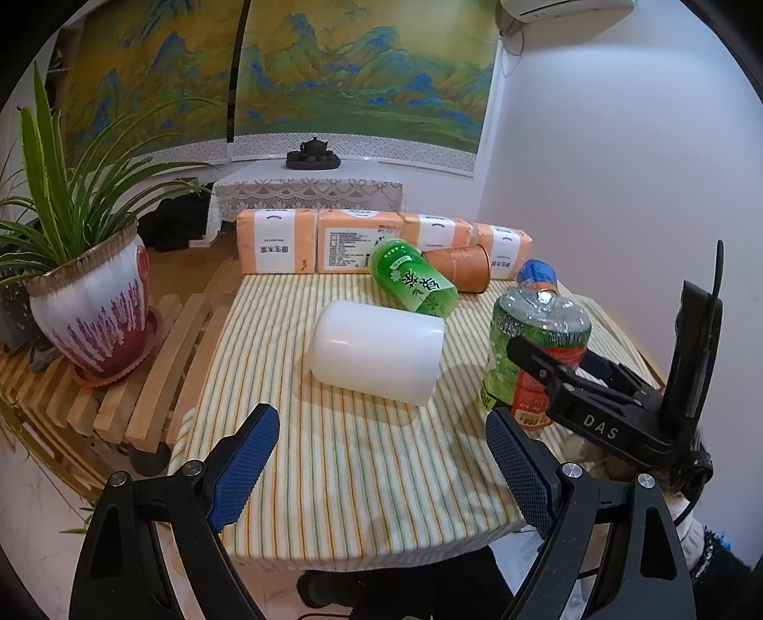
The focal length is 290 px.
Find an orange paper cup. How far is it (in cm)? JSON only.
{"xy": [465, 265], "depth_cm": 37.5}
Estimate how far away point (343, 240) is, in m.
0.38
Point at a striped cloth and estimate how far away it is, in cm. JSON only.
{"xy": [364, 483], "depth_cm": 18.6}
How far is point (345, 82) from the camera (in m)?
1.20
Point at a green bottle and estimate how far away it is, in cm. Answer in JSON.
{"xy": [422, 289], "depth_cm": 30.4}
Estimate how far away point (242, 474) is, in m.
0.08
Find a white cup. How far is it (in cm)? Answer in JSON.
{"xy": [369, 349], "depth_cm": 20.8}
